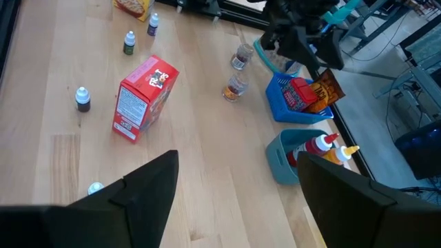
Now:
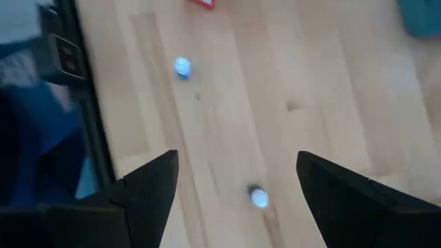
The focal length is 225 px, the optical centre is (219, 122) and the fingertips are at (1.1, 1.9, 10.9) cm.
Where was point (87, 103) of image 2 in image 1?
out of view
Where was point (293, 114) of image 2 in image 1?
[195, 243]
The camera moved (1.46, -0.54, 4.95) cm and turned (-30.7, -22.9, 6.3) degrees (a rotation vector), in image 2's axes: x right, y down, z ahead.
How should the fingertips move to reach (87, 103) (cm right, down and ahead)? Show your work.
Same point in image 1: out of view, so can't triangulate
Estimated depth ≈ 28.2 cm
Right of the camera ≈ -16.8 cm
Down from the camera ≈ -2.4 cm
Offset = (right, down, depth) − fingertips = (-16.8, -2.4, 28.2) − (1.1, 1.9, 10.9) = (-17.9, -4.3, 17.3) cm
If I closed now, would that point be between the fingertips? no
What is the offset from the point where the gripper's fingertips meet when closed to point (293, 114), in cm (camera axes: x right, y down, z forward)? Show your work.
Same point in image 1: (195, 243)
Lens distortion: small
Corrected for the turn = (195, 243) rotated by (30.7, 22.9, -6.3) degrees = (293, 110)
Disparity in y = 110 − 114 = -4 px, too small to triangulate
Estimated depth ≈ 29.7 cm
Right of the camera ≈ 9.7 cm
Down from the camera ≈ -1.2 cm
Offset = (right, down, depth) − fingertips = (9.7, -1.2, 29.7) − (1.1, 1.9, 10.9) = (8.6, -3.1, 18.8) cm
If I closed now, would that point be between the fingertips? no
